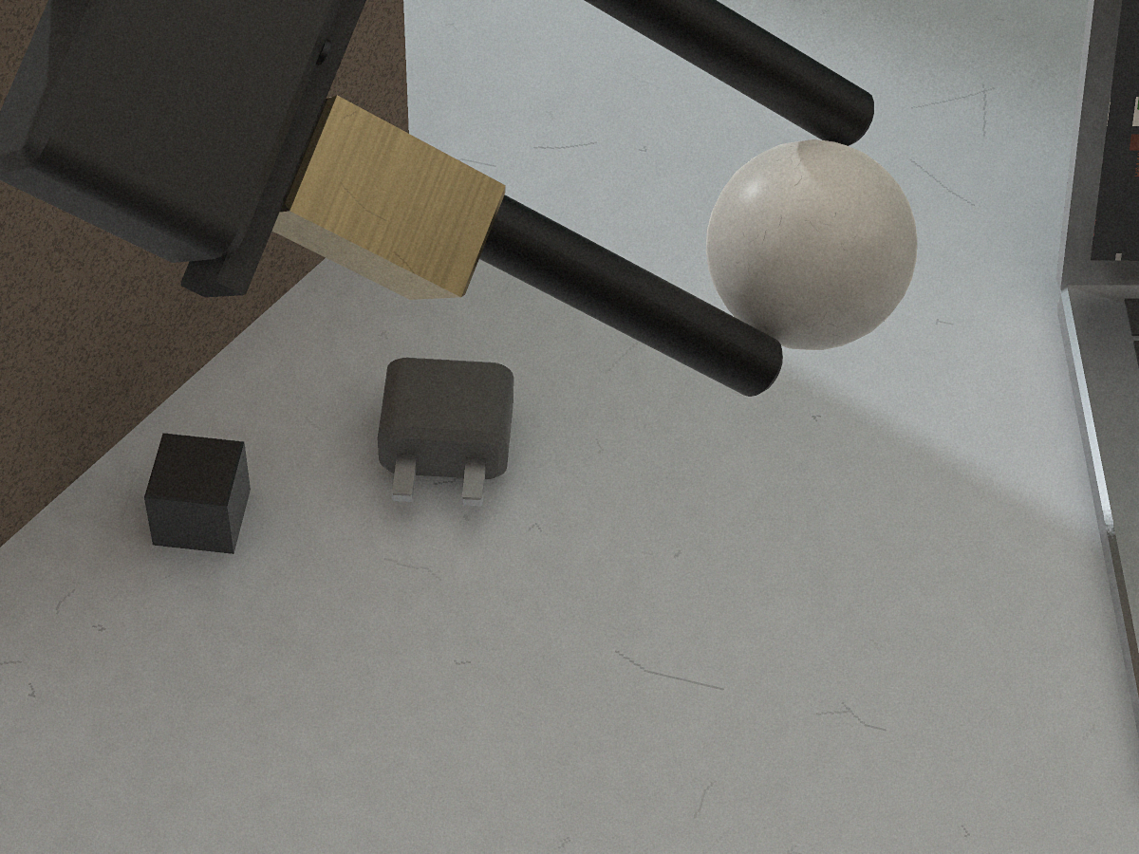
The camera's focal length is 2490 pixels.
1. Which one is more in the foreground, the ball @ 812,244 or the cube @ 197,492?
the ball
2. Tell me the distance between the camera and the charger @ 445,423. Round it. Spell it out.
seventy-nine centimetres
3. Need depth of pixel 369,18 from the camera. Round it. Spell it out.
eighty-one centimetres
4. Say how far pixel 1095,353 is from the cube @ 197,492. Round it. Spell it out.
thirty centimetres
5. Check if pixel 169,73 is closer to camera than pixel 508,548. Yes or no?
yes
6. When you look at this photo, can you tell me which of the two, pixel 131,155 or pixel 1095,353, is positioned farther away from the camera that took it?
pixel 1095,353
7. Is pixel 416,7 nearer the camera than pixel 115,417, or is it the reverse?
pixel 115,417
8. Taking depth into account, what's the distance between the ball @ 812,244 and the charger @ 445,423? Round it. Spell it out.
thirty-one centimetres
